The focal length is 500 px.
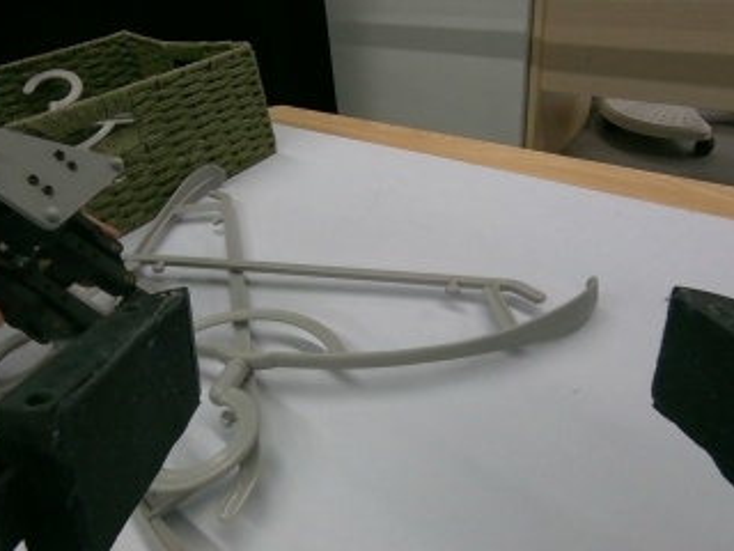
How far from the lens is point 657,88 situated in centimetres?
125.6

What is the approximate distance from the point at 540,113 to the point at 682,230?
1249 mm

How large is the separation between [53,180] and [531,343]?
10.69 inches

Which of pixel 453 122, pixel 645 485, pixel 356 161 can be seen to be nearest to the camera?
pixel 645 485

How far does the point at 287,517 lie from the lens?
235mm

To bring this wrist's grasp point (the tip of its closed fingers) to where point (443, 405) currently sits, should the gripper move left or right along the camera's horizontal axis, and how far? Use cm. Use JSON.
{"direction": "right", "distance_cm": 3.1}

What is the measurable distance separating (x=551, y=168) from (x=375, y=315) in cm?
27.7

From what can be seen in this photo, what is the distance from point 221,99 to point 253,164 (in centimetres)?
7.7

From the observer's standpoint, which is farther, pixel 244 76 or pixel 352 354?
pixel 244 76

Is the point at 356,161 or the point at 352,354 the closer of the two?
the point at 352,354

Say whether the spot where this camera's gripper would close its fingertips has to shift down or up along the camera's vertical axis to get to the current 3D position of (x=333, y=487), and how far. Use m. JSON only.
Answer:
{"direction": "down", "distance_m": 0.097}

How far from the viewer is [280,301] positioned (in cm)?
36.4

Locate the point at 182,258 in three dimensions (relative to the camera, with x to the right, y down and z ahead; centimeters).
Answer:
(-15.0, -1.4, 40.8)

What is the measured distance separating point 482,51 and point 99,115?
50.50 inches

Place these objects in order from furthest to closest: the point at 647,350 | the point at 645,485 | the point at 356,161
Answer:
the point at 356,161
the point at 647,350
the point at 645,485

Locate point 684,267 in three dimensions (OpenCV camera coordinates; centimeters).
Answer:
(22.1, -0.6, 33.9)

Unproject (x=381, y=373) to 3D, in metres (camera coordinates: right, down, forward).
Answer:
(0.009, 0.058, 0.299)

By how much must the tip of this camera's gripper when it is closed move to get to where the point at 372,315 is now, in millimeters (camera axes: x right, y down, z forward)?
(-8, 21, 228)

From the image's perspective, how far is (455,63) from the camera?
4.962 feet

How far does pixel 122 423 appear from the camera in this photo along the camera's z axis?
0.224ft

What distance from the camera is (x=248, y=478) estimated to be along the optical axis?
24.8 centimetres

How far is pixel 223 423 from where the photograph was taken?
0.923 feet

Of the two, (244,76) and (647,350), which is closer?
(647,350)

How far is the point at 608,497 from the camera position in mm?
222

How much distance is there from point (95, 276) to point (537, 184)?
36.3 centimetres

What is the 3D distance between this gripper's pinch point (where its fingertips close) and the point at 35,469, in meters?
0.075

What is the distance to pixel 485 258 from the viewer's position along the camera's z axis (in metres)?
0.375
